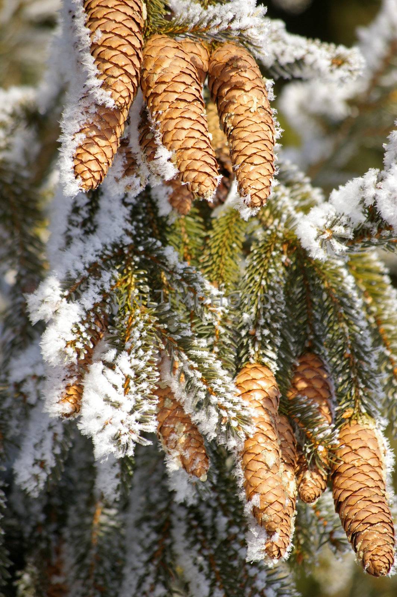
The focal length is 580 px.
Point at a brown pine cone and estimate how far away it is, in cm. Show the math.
Location: (264, 455)
Endpoints: (255, 363), (273, 557)
Size in the image = √((273 − 255)² + (557 − 363)²) = 195 px
True size ≈ 12.3 cm
Depth = focal length × true size / size in the image = 580 × 12.3 / 195 = 36.6 cm
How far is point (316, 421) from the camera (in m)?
0.41
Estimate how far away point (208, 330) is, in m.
0.42
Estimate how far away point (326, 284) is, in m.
0.45
